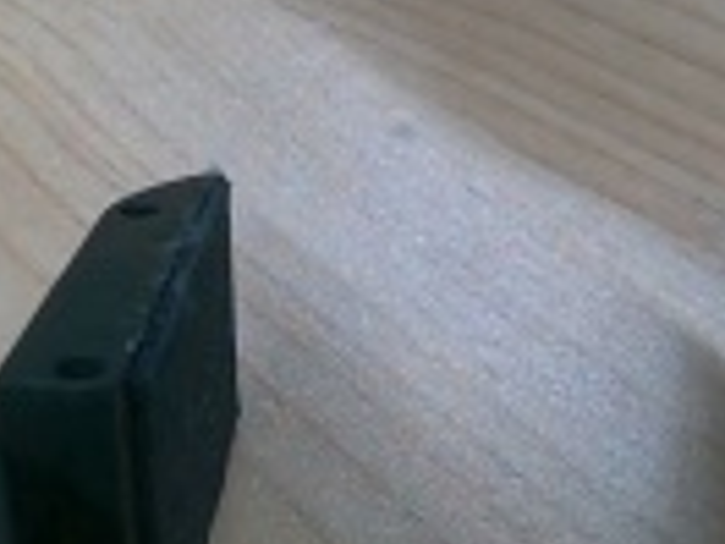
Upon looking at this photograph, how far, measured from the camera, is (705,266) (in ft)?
0.377

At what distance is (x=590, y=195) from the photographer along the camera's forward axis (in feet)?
0.390

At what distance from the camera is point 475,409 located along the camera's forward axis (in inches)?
4.28

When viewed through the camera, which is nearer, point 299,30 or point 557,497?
point 557,497

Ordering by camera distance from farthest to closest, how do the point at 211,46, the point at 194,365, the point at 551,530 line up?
1. the point at 211,46
2. the point at 551,530
3. the point at 194,365

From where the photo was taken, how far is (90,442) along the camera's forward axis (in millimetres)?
67

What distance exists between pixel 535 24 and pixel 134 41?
44mm

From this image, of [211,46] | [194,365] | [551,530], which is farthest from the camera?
[211,46]

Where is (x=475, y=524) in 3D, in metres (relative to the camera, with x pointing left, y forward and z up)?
(-0.010, 0.104, -0.022)

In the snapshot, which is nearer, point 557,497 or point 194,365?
point 194,365

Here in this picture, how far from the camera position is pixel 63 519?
6.9 cm

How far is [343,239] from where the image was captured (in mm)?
117

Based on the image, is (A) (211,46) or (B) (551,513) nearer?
(B) (551,513)

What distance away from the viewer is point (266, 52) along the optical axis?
12.8 centimetres

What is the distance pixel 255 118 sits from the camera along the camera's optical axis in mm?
124

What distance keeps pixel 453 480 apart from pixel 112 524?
4.3 cm

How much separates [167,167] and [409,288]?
28 mm

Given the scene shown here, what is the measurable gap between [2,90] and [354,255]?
0.042m

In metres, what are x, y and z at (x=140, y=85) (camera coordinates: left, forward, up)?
(0.023, 0.126, 0.020)

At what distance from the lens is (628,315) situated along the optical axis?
11.3 centimetres

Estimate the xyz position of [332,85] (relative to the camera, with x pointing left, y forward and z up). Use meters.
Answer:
(0.003, 0.126, 0.020)
